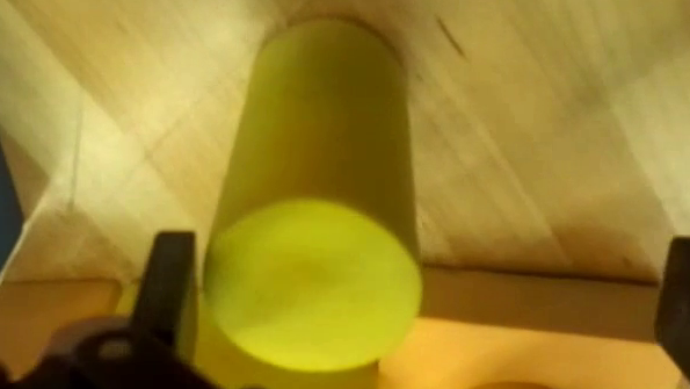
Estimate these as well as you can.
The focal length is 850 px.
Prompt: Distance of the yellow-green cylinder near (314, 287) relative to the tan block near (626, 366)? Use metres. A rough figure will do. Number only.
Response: 0.11

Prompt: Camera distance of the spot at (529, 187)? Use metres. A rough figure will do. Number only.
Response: 0.22

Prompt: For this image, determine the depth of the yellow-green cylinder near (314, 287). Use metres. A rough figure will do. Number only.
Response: 0.14

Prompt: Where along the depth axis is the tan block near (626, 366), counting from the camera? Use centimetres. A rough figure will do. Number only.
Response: 22

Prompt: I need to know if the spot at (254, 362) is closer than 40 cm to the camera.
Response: Yes

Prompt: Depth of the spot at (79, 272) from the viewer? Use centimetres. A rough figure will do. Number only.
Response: 24

